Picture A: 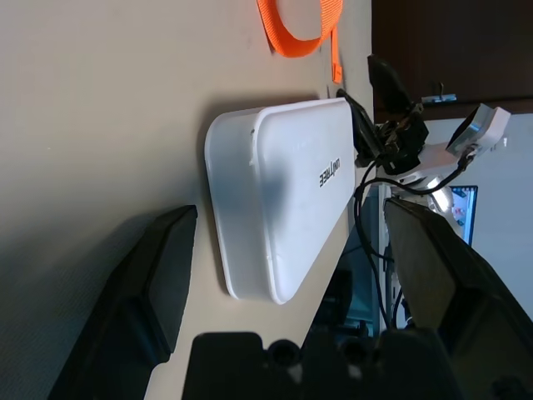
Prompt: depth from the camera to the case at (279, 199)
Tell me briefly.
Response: Maybe 5.5 inches.

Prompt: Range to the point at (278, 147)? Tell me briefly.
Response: 5.4 inches, roughly.

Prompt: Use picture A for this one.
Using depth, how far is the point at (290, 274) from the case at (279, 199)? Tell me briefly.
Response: About 1.5 inches.

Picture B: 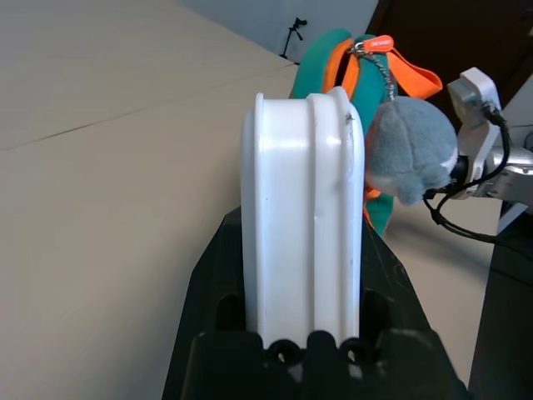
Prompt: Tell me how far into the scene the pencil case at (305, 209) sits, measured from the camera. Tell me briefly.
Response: I'd estimate 3.0 inches.

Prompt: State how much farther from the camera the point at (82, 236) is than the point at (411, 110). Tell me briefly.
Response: Depth difference is 3.0 inches.

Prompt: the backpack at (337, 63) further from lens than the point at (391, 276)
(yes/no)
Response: Yes

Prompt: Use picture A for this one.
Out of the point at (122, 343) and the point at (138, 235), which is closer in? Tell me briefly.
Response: The point at (122, 343) is in front.

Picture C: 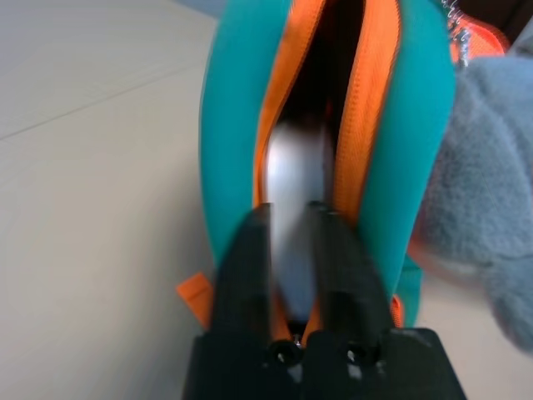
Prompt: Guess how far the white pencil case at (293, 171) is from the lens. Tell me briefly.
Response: Its depth is about 5.1 inches.

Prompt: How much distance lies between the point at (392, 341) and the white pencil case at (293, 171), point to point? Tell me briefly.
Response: roughly 3.0 inches

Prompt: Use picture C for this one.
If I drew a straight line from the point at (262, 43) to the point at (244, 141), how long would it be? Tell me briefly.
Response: About 1.4 inches, straight-line.

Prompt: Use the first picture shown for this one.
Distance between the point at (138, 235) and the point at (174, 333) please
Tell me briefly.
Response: Close to 1.3 inches.

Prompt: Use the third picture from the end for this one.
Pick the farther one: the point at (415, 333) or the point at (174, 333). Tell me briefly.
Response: My answer is the point at (174, 333).

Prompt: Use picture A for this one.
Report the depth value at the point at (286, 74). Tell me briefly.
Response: The depth is 8.4 inches.

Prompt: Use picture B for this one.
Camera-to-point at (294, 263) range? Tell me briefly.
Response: It's about 3.0 inches away.

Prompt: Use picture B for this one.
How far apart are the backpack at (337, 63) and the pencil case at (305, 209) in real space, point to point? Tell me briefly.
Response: ~8.1 inches

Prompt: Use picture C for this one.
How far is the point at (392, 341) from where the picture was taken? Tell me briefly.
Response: 2.6 inches or so.

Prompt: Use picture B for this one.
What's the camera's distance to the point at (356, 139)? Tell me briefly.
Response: Maybe 3.0 inches.

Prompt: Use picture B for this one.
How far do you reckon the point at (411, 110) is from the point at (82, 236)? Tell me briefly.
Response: ~13.3 inches

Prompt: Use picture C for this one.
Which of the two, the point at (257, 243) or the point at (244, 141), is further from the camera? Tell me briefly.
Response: That would be the point at (244, 141).

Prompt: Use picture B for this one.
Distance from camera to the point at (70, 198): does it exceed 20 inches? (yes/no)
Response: No

